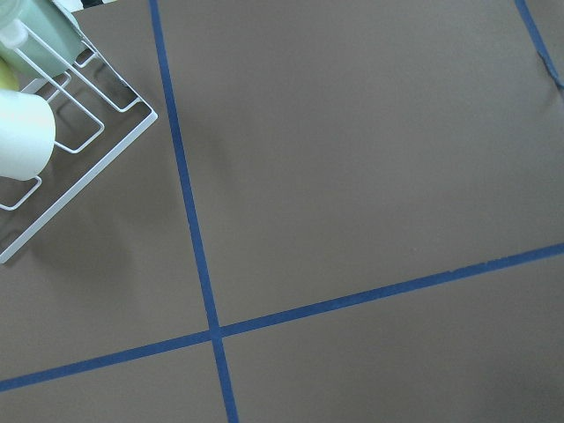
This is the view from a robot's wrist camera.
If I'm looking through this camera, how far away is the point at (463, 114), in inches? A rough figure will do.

17

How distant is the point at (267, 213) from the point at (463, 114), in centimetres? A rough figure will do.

23

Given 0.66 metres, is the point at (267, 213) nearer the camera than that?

Yes

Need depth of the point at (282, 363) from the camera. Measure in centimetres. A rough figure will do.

38

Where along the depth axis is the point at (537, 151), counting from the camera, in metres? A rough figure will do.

0.41

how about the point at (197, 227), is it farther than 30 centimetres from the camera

Yes

